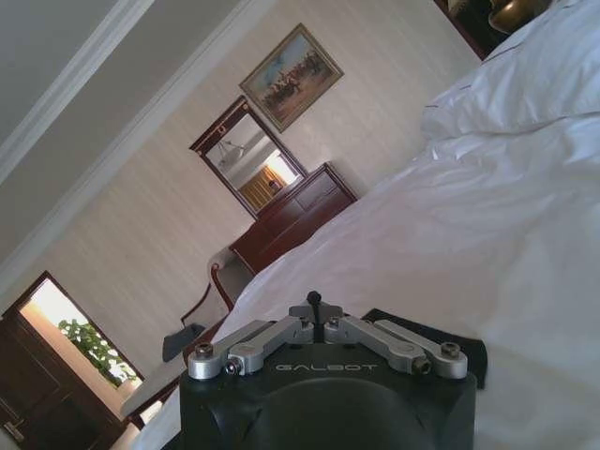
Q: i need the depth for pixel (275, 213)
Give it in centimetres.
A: 323.1 cm, roughly.
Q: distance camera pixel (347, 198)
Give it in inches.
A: 121.9 in.
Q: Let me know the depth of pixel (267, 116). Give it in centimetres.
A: Estimated at 350.9 cm.
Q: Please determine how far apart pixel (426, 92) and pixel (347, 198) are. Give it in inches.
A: That's roughly 47.8 in.
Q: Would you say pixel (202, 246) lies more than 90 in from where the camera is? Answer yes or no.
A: yes
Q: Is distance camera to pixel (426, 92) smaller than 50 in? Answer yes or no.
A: no
